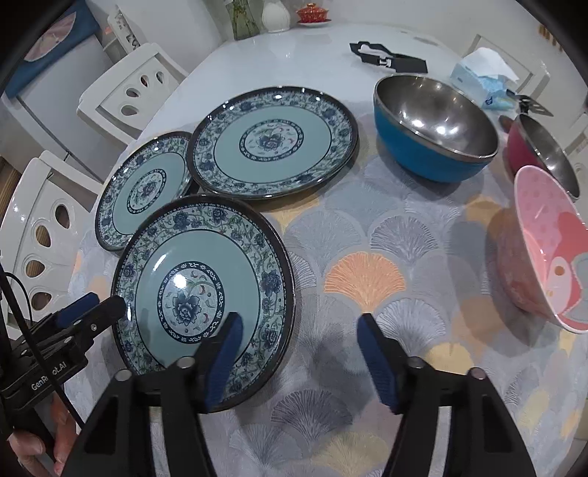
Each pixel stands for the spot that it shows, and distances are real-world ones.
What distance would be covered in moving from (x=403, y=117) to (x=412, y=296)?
16.5 centimetres

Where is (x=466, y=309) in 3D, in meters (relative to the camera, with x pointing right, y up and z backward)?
(0.131, -0.038, -0.135)

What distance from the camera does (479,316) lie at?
0.428 feet

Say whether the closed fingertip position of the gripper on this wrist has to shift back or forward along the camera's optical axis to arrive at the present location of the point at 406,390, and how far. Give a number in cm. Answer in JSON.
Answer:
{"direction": "back", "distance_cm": 6.6}

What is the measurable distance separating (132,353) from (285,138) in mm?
254

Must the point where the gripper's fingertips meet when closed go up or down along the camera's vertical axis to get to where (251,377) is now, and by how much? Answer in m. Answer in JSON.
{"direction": "down", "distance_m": 0.043}

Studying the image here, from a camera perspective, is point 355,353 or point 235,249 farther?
point 235,249

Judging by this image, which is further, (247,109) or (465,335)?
(247,109)

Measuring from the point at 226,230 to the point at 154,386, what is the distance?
135 millimetres

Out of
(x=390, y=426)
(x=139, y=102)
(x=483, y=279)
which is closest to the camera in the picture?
(x=390, y=426)

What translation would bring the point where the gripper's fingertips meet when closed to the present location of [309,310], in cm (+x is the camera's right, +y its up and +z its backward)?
(0.9, 0.1, -2.6)

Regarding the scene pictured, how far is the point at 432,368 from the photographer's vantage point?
0.067m

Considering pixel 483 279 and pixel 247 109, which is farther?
pixel 247 109

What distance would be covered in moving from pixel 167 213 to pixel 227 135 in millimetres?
113

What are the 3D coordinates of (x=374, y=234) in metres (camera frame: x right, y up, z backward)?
(0.060, 0.019, -0.166)

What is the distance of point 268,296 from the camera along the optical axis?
157mm

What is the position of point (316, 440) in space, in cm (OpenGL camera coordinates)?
(1.5, -12.7, -12.2)

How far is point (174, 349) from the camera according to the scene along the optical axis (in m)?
0.157

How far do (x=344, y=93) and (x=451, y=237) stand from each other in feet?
0.802

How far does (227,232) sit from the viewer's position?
0.177m

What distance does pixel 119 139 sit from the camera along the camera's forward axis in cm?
34.7

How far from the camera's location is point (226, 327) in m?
0.100

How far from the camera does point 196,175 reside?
18.9cm

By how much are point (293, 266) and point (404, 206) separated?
0.342 feet

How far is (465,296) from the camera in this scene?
138mm

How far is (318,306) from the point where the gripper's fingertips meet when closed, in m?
0.030

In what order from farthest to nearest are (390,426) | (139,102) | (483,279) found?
1. (139,102)
2. (483,279)
3. (390,426)
